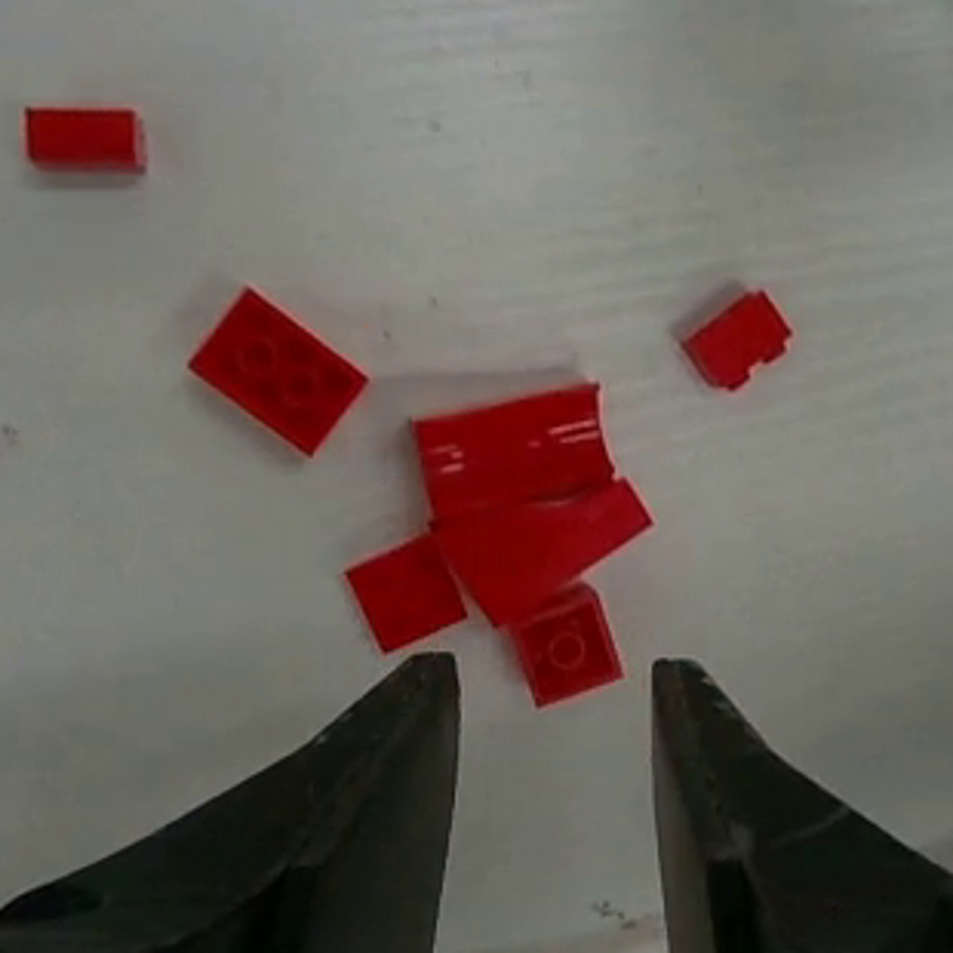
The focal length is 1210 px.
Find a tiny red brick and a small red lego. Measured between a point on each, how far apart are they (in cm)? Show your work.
Tiny red brick: pixel (66, 139), depth ≈ 17.8 cm
Small red lego: pixel (564, 647), depth ≈ 20.5 cm
Gap in the image plane ≈ 10.7 cm
Depth gap = 20.5 − 17.8 = 2.7 cm
Total distance = √(gap in the image plane² + depth gap²) = √(10.7² + 2.7²) = 11.0 cm
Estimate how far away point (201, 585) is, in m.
0.20
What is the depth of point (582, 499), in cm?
20.0
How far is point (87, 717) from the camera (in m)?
0.20
